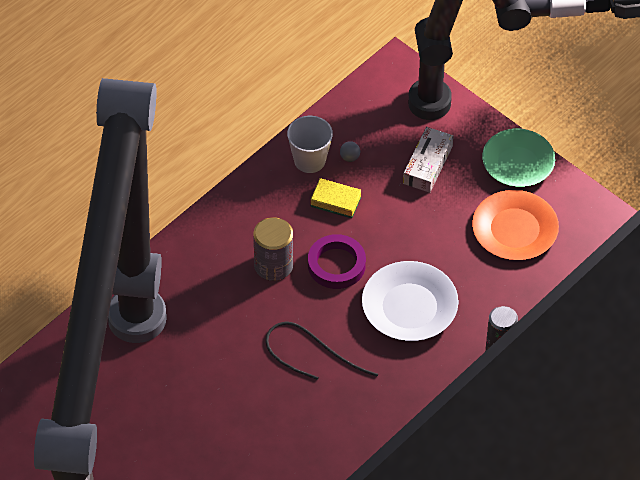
Q1. the camera and the cup at pixel (x=310, y=142) more than 4 m apart?
A1. yes

Q2. How far away does the plate at pixel (x=515, y=224) sit from the point where this was shot (m)? Tell me briefly.
A2. Close to 5.27 m.

Q3. What is the direct line distance between the plate at pixel (x=515, y=224) and the spot at pixel (x=634, y=345) (m)? Tell me briefly.
A3. It's about 0.34 m.

Q4. Does the spot at pixel (x=105, y=29) appear deeper in the image than the spot at pixel (x=634, y=345)?
A4. yes

Q5. How much distance lies between the cup at pixel (x=310, y=142) and the box at pixel (x=428, y=159), point to point (m)? Tell me briefly.
A5. Just about 0.23 m.

Q6. I need to know which of the spot at pixel (x=65, y=299) and the spot at pixel (x=241, y=444) is farther from the camera. Tell me briefly.
A6. The spot at pixel (x=65, y=299) is further away.

Q7. Let me know the depth of the box at pixel (x=428, y=159). Use m. Tell me briefly.
A7. 5.32 m from the camera.

